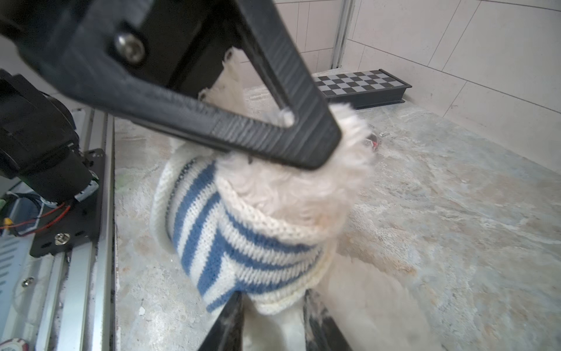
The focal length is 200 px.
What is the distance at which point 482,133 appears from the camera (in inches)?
17.69

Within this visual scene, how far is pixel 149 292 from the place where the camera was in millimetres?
227

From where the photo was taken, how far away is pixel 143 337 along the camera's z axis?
20.0 cm

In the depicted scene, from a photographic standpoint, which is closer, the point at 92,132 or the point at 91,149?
the point at 91,149

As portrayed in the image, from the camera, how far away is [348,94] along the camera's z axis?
47.3cm

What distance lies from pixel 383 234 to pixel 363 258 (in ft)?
0.17

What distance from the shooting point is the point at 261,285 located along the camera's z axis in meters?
0.07

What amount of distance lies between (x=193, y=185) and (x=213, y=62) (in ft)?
0.17

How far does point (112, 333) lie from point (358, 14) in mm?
885

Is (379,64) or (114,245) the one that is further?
(379,64)

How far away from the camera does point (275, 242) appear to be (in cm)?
6.7

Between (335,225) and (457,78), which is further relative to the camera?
(457,78)

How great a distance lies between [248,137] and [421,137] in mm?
499

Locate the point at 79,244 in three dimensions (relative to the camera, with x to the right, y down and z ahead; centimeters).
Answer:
(-25.0, 6.7, 25.9)

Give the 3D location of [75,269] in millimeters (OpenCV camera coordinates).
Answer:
(-238, 92, 241)

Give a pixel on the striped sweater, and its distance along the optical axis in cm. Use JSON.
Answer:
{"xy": [231, 243], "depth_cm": 7.3}

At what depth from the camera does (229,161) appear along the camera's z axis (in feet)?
0.23

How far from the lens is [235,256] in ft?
0.24
